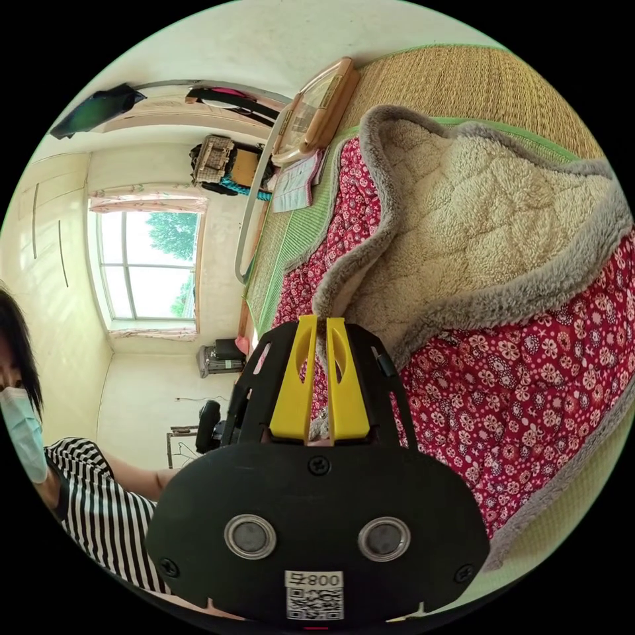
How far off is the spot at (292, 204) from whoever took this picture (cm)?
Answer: 47.3
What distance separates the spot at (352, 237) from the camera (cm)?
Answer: 24.2
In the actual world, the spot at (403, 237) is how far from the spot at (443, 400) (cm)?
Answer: 17.2
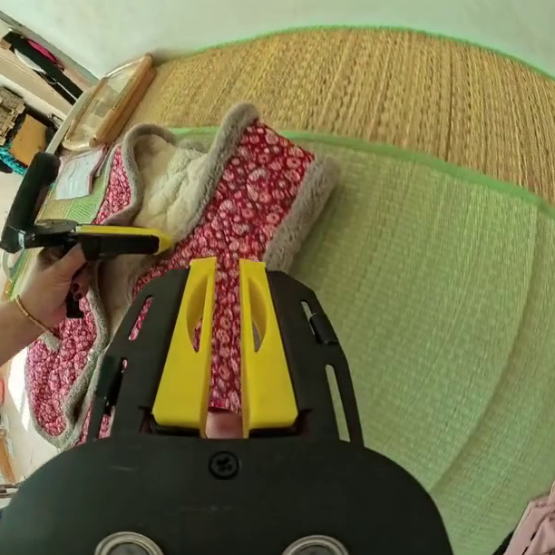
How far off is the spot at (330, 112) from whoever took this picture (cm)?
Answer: 33.3
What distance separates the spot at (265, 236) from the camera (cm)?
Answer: 31.1
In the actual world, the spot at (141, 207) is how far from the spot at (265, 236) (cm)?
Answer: 27.3
